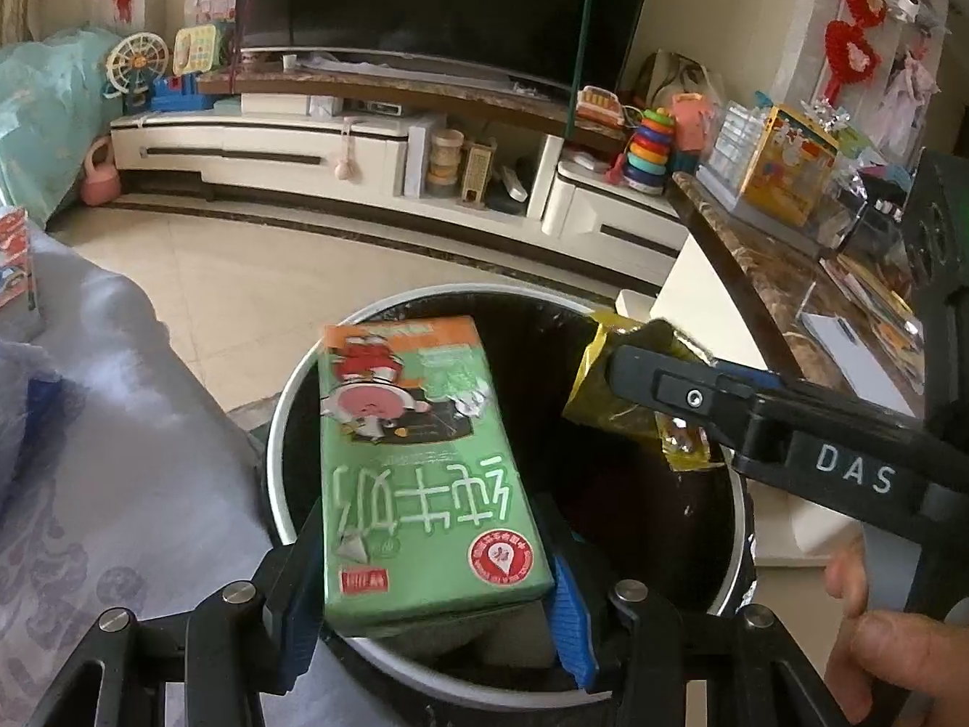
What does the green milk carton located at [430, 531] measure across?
4.4 centimeters

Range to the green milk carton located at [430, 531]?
9.0 centimeters

